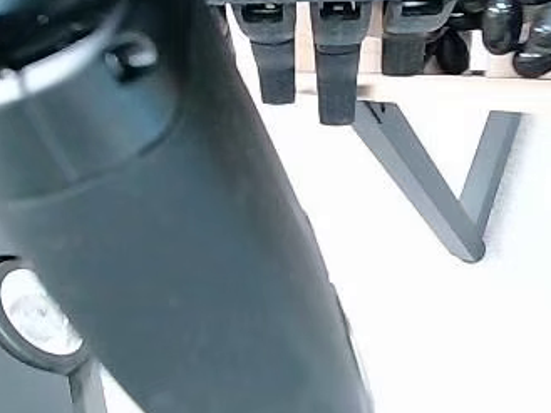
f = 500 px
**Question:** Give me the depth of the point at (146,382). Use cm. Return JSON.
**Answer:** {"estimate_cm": 6.5}

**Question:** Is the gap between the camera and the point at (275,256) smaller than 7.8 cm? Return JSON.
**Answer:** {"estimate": true}

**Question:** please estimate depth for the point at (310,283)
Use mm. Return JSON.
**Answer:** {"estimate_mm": 67}

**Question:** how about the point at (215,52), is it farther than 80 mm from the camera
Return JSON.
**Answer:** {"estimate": false}

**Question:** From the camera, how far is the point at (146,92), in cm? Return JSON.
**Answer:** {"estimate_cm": 4.8}

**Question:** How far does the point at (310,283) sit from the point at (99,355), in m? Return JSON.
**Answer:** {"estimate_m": 0.027}

